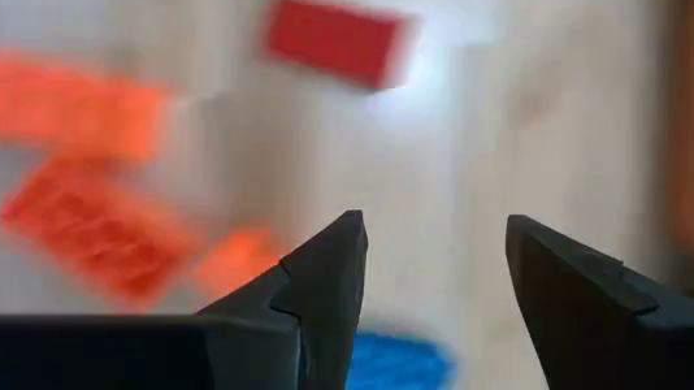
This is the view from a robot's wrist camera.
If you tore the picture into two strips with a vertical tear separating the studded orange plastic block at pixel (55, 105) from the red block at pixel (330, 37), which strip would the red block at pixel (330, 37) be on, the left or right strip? right
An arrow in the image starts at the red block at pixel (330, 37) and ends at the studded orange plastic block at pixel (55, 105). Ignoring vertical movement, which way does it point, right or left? left
